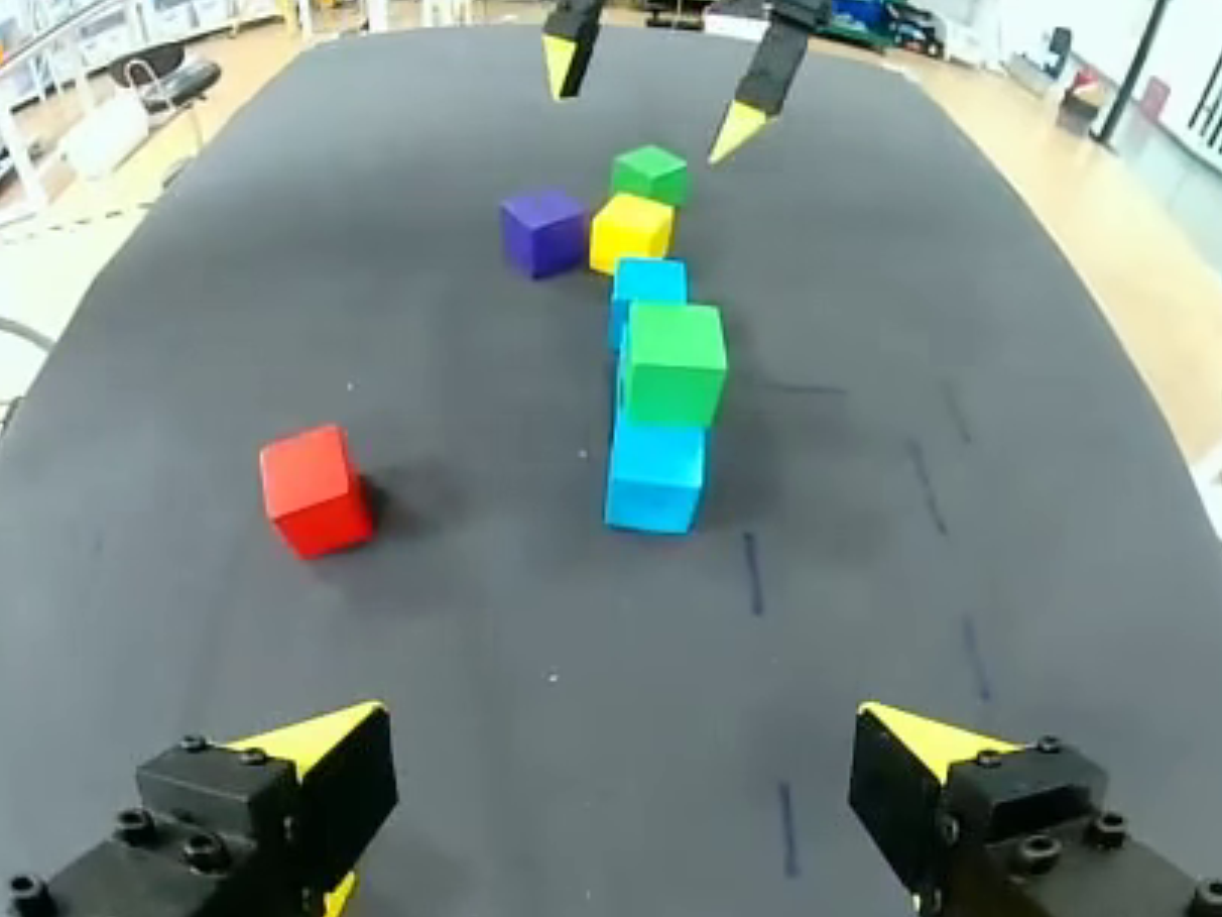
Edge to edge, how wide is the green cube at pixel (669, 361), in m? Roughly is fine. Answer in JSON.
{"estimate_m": 0.03}
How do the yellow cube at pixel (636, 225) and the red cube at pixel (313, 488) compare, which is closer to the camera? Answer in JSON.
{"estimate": "red cube"}
